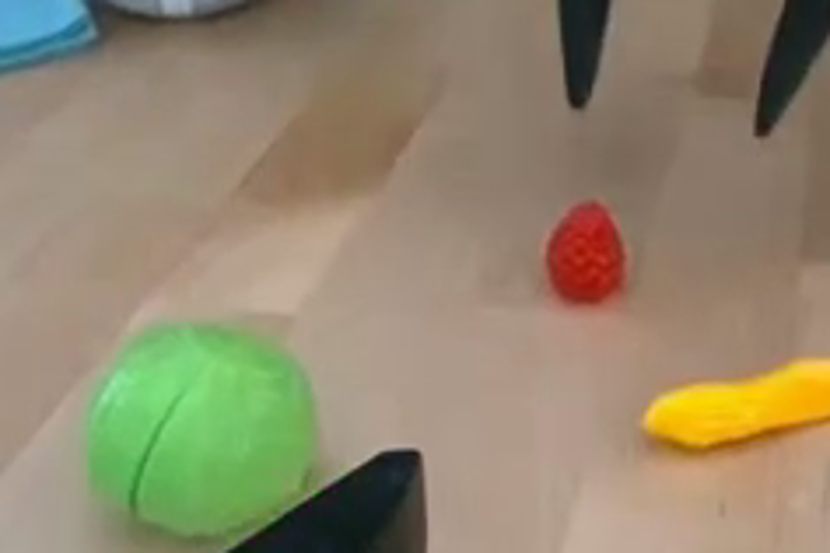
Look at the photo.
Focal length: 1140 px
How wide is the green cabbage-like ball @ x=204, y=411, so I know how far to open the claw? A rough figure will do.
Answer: 5 centimetres.
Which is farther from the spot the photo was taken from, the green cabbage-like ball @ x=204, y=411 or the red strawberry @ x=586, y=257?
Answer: The red strawberry.
